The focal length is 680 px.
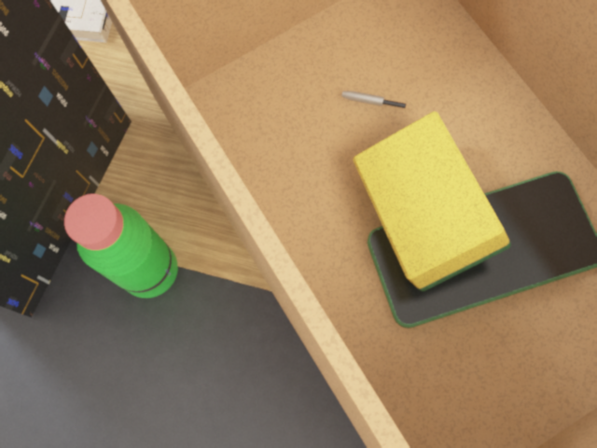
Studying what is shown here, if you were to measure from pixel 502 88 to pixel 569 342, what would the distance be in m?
0.198

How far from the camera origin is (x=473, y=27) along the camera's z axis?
543 mm

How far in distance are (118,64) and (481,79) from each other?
29.3cm

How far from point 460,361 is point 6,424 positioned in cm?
32.1

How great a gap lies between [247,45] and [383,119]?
124mm

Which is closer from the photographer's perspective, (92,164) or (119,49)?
(92,164)

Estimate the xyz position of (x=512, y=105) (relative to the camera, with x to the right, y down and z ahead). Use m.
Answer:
(0.165, -0.091, 0.521)

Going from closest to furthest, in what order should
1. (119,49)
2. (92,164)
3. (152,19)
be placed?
(152,19) → (92,164) → (119,49)

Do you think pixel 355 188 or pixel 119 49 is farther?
pixel 119 49

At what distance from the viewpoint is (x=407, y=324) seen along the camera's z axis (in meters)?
0.468

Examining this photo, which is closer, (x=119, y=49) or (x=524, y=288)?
(x=524, y=288)

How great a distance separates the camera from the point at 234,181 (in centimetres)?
28.2

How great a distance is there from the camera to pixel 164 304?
1.625 ft

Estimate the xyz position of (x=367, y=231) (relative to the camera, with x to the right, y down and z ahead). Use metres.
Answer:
(0.051, 0.005, 0.498)

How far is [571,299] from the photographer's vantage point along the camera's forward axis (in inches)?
18.69

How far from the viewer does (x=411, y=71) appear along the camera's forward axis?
1.753 feet

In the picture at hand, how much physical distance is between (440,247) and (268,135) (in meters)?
0.170

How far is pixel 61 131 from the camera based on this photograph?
0.446 m

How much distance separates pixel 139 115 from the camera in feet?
1.773

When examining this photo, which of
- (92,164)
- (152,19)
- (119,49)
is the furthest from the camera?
(119,49)

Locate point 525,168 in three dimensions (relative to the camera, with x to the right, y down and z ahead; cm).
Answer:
(17.0, -4.1, 50.5)

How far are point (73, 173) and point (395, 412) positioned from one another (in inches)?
11.00

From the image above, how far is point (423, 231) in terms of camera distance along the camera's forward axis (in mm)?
440
